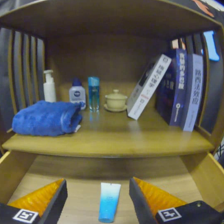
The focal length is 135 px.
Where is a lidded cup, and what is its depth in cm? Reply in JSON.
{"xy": [116, 100], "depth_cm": 44.9}
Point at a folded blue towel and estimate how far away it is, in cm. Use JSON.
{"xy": [47, 118], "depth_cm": 29.5}
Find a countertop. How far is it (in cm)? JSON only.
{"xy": [113, 138], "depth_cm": 30.8}
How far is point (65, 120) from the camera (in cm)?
29.8
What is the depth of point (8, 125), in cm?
61.1
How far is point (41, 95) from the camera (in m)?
0.474
